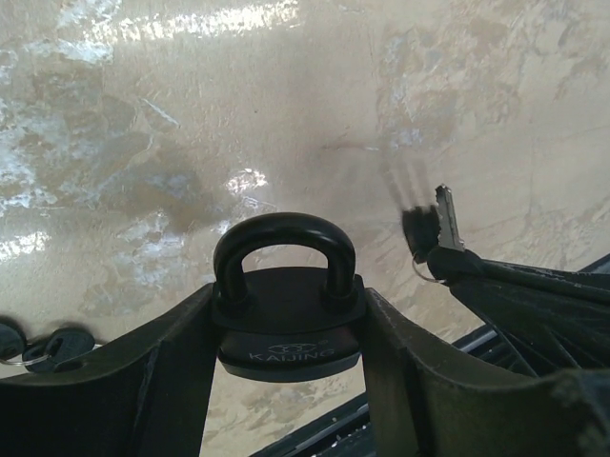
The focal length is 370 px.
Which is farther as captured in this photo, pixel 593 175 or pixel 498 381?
pixel 593 175

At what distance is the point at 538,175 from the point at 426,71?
0.581 ft

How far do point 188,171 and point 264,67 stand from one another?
0.236 ft

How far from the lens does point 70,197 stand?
0.185m

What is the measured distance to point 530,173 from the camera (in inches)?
13.55

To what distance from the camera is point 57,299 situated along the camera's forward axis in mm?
199

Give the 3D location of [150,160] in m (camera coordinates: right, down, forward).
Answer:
(-0.085, -0.038, 0.195)

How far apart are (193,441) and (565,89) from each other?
0.386 meters

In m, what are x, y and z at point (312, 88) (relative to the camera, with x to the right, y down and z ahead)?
(0.001, -0.086, 0.221)

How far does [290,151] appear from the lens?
0.753 feet

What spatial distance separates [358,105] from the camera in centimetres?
23.9

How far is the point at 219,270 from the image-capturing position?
0.107 meters

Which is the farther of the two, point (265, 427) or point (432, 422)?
point (265, 427)

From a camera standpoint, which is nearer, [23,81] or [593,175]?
[23,81]

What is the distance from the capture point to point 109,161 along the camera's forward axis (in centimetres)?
18.7

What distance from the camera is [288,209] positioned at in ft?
0.796

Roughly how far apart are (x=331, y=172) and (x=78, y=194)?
14.6cm

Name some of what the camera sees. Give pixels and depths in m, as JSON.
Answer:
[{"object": "black padlock", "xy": [287, 337], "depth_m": 0.112}]
